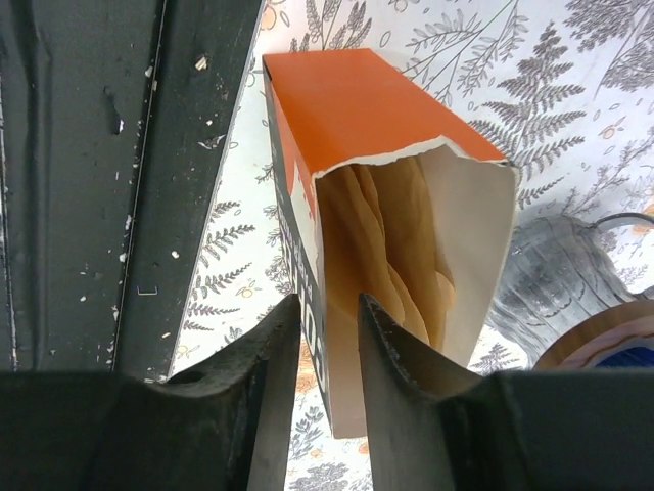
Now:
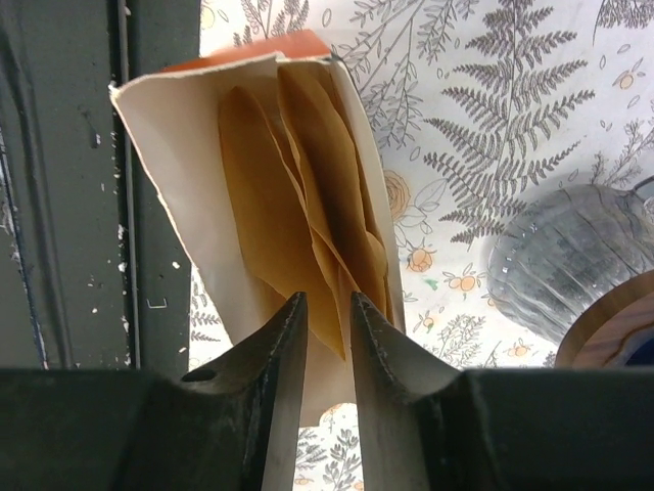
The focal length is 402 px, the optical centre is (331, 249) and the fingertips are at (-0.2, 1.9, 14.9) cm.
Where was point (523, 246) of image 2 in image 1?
[510, 265]
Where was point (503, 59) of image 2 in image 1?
[524, 101]
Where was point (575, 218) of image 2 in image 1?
[554, 246]
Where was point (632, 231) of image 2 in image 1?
[596, 262]
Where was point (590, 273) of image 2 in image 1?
[562, 295]
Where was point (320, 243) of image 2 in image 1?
[390, 275]
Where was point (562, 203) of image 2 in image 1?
[545, 231]
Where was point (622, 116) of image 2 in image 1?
[598, 160]
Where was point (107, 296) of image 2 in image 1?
[101, 285]
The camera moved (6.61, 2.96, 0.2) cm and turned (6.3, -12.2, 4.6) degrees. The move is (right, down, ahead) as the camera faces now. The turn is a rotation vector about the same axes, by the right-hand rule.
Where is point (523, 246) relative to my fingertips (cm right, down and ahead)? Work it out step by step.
Match in image 1: (510, 265)
Lens distortion: small
Corrected for the turn = (510, 265) rotated by (-6.3, 12.2, -4.6) degrees = (630, 295)
Disparity in x = 630 - 523 = 107 px
Pixels from centre = 630 - 331 = 299 px
Depth = (focal length * move right - pixels from centre * move ahead) / disparity = (402 * 6.61 - 299 * 0.2) / 107 = (2657.22 - 59.8) / 107 = 2597.42 / 107 = 24.3 cm
Right of the camera: about 11.8 cm
Down from the camera: about -0.2 cm
Offset = (right, down, depth) - fingertips = (11.8, -0.2, 24.3) - (-0.2, 1.9, 14.9) = (12.0, -2.1, 9.4) cm
Between the fingers? no
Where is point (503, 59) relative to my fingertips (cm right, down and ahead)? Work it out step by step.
Match in image 1: (524, 101)
Lens distortion: small
Corrected for the turn = (524, 101) rotated by (-6.3, 12.2, -4.6) degrees = (620, 114)
Disparity in x = 620 - 503 = 117 px
Pixels from centre = 620 - 331 = 289 px
Depth = (focal length * move right - pixels from centre * move ahead) / disparity = (402 * 6.61 - 289 * 0.2) / 117 = (2657.22 - 57.8) / 117 = 2599.42 / 117 = 22.2 cm
Right of the camera = (x - centre x) * depth / focal length = (503 - 331) * 22.2 / 402 = 9.5 cm
Down from the camera = (y - centre y) * depth / focal length = (59 - 249) * 22.2 / 402 = -10.5 cm
Offset = (right, down, depth) - fingertips = (9.5, -10.5, 22.2) - (-0.2, 1.9, 14.9) = (9.7, -12.4, 7.3) cm
Between the fingers? no
